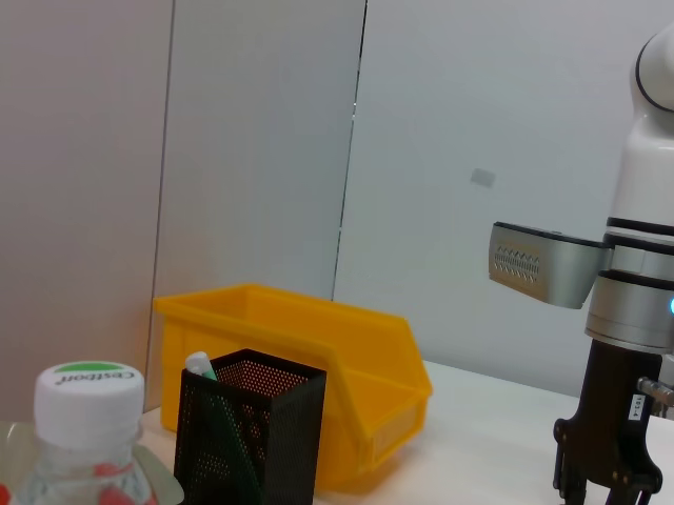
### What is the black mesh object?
It is a pen holder with a pen or similar stick in it.

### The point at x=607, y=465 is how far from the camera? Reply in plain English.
It's 42.5 cm away.

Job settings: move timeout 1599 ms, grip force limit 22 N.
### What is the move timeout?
1599 ms

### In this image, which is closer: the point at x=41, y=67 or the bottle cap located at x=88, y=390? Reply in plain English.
the bottle cap located at x=88, y=390

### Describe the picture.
A white and silver robot arm with a black gripper stands over a white table, near a yellow plastic bin, a black mesh holder and a clear bottle with a white cap, with pale panels behind.

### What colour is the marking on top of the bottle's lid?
Green

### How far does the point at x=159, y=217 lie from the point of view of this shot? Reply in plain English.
The point at x=159, y=217 sits about 58.2 cm away.

